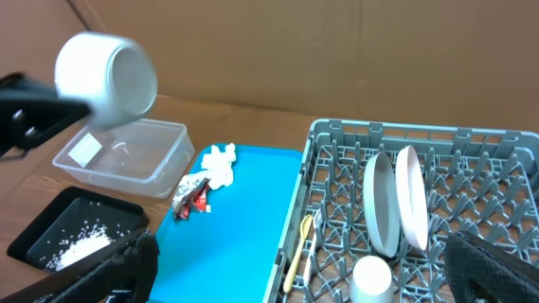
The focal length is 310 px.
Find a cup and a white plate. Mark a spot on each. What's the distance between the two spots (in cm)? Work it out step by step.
Cup: pixel (106, 78), depth ≈ 35.2 cm
White plate: pixel (384, 187), depth ≈ 57.8 cm
Offset in the image plane ≈ 41.6 cm
Depth offset = 57.8 − 35.2 = 22.6 cm
Total distance = √(offset in the image plane² + depth offset²) = √(41.6² + 22.6²) = 47.3 cm
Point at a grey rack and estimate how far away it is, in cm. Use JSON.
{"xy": [497, 197], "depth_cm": 63.7}
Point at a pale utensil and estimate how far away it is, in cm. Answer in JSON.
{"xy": [306, 222], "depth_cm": 63.2}
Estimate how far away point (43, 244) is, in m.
0.724
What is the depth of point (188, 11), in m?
0.787
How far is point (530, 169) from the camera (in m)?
0.644
